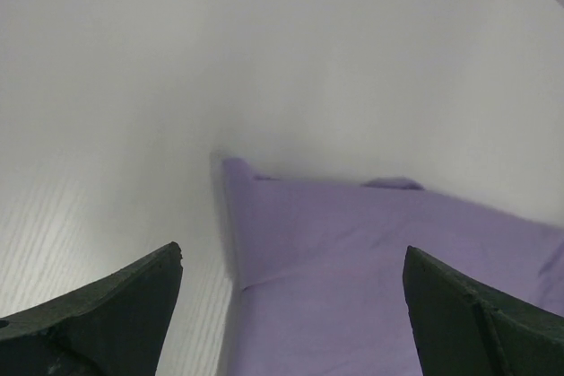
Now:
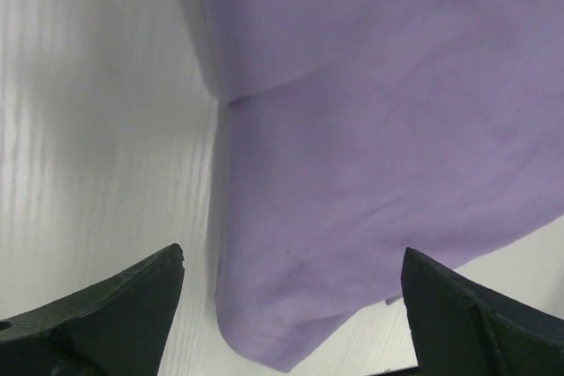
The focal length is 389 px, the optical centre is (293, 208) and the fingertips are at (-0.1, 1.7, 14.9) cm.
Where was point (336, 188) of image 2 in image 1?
[308, 348]
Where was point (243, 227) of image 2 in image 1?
[242, 367]
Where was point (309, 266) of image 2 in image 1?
out of view
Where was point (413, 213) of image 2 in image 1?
[362, 371]
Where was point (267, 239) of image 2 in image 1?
out of view
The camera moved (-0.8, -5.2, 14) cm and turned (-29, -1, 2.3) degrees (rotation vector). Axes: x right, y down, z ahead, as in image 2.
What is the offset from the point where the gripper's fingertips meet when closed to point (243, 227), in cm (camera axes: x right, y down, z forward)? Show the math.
Same point in image 1: (242, 367)
Lens distortion: small
Corrected for the turn = (242, 367) rotated by (29, 1, -2.3) degrees = (254, 163)
Disparity in y = 163 - 227 = -64 px
Pixels from centre = 163 - 208 = -45 px
Depth = (focal length * move down - pixels from centre * move ahead) / disparity = (389 * (-5.2) - (-45) * 14) / (-64) = (-2022.8 - (-630)) / (-64) = -1392.8 / (-64) = 21.8 cm
Right of the camera = (x - centre x) * depth / focal length = (243 - 293) * 21.8 / 389 = -2.8 cm
Down from the camera = (y - centre y) * depth / focal length = (227 - 208) * 21.8 / 389 = 1.1 cm
Offset = (right, down, depth) - fingertips = (-2.8, 1.1, 21.8) - (-0.1, 1.7, 14.9) = (-2.7, -0.6, 6.9) cm
Between the fingers? no
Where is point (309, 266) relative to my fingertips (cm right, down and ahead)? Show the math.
Same point in image 1: out of view, so can't triangulate
Depth by eye ~ 26.1 cm
Right of the camera = (x - centre x) * depth / focal length = (309 - 293) * 26.1 / 389 = 1.1 cm
Down from the camera = (y - centre y) * depth / focal length = (266 - 208) * 26.1 / 389 = 3.9 cm
Offset = (right, down, depth) - fingertips = (1.1, 3.9, 26.1) - (-0.1, 1.7, 14.9) = (1.2, 2.2, 11.2) cm
Between the fingers? no
